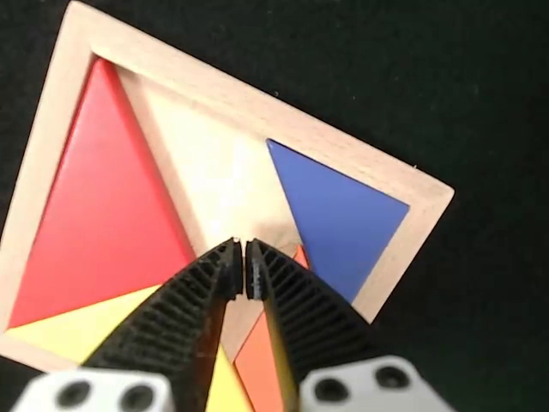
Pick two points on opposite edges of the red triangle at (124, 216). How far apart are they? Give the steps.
True size ≈ 4.4 cm
Edges: (50, 192), (185, 236)
Size in pixels = √((185 - 50)² + (236 - 192)²) = 142 px
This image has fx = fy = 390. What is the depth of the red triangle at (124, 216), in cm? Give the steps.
Depth = focal length · true size / size in pixels = 390 · 4.4 / 142 = 12.1 cm
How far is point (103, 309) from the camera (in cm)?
13.3
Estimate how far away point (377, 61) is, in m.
0.117
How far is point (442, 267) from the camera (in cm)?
13.7
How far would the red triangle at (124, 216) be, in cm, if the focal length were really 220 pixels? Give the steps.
Depth = focal length · true size / size in pixels = 220 · 4.4 / 142 = 6.8 cm
